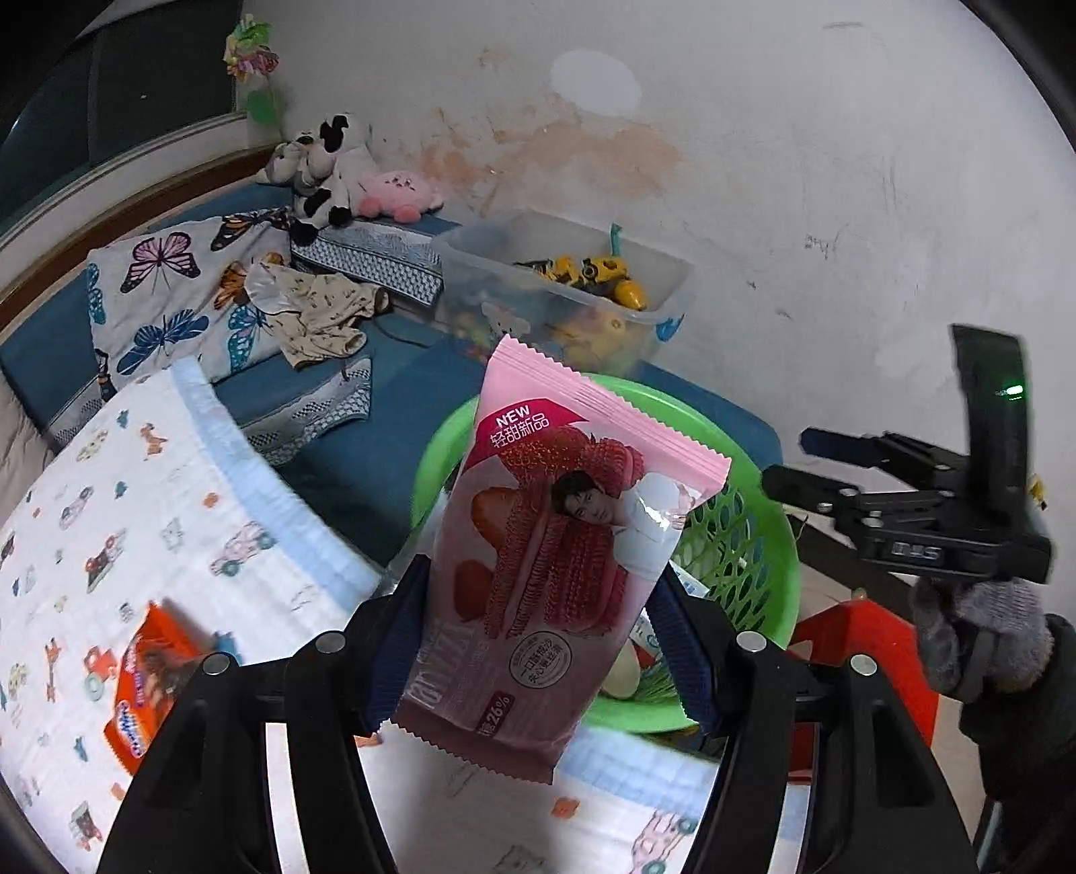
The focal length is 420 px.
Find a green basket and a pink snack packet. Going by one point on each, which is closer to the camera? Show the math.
Green basket: pixel (738, 544), depth ~ 30.7 cm
Pink snack packet: pixel (573, 496), depth ~ 10.5 cm
Comparison: 10.5 < 30.7
Answer: pink snack packet
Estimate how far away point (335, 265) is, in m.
0.886
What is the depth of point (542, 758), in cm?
10.1
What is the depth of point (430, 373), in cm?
78.6
